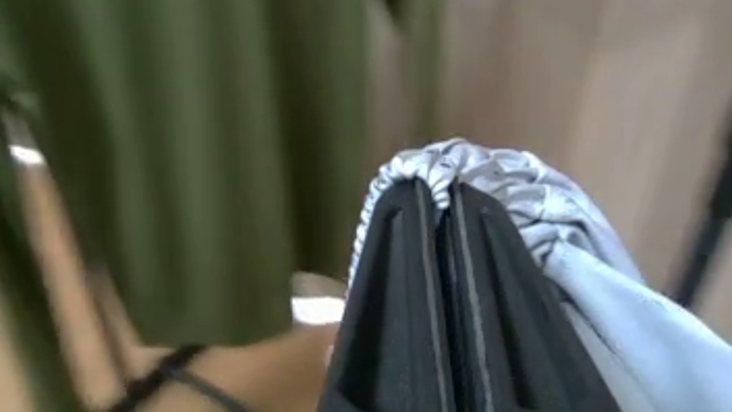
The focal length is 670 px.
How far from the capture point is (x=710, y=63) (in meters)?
0.677

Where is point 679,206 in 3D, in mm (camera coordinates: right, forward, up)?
(371, 780, 0)

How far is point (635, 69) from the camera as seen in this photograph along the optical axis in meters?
0.715

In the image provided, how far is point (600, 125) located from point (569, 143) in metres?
0.046

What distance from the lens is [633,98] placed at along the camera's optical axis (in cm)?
73.5

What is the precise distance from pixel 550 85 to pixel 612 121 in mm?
81

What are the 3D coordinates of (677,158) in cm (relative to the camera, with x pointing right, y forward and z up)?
(35.2, 74.9, 5.4)

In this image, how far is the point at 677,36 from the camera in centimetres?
67.8

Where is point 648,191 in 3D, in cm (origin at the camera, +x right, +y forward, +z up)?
(33.7, 78.9, 1.7)

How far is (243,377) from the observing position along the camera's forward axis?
107.8 cm

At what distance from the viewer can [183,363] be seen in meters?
1.088

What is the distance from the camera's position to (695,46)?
2.213ft

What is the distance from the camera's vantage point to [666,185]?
0.774 meters

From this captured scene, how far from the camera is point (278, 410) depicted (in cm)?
102.9
